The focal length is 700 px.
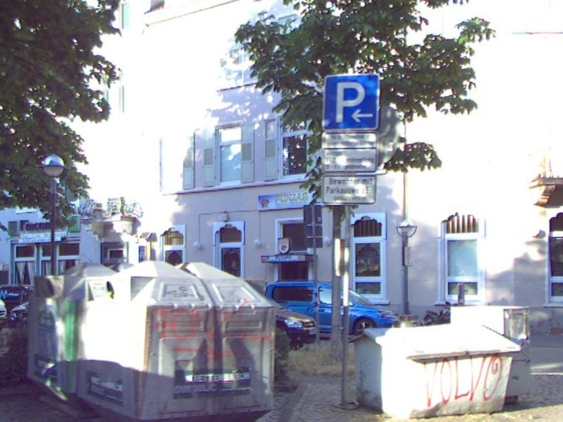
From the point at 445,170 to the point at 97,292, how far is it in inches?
799

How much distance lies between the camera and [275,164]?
28.5 meters

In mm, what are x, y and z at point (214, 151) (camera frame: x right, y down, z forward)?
(-2877, -2437, 29872)

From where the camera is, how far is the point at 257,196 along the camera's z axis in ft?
93.6

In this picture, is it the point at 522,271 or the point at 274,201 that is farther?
the point at 274,201

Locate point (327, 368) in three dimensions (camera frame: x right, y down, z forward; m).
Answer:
(0.67, 2.27, 10.62)

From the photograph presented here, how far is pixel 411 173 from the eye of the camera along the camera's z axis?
85.4ft

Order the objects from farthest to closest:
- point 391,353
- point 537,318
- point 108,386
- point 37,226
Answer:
point 37,226 > point 537,318 > point 391,353 > point 108,386

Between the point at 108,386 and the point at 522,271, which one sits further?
the point at 522,271

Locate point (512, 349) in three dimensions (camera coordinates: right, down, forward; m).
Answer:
(2.69, 1.61, 8.87)

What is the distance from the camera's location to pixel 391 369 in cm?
769

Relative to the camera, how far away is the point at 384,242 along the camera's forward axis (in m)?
26.2

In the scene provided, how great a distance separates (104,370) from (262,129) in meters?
23.0

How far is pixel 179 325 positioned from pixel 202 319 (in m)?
0.25

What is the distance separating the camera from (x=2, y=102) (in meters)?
8.80

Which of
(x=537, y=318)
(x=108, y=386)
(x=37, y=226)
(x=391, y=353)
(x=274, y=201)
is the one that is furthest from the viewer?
(x=37, y=226)

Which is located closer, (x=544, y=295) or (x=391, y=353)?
(x=391, y=353)

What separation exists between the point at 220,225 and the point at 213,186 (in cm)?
165

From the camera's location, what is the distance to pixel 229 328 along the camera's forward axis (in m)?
6.51

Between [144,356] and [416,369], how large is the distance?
3.14 metres

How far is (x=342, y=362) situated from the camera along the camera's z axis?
10741 mm

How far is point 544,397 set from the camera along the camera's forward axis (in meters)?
9.07

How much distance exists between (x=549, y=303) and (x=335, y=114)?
1851cm
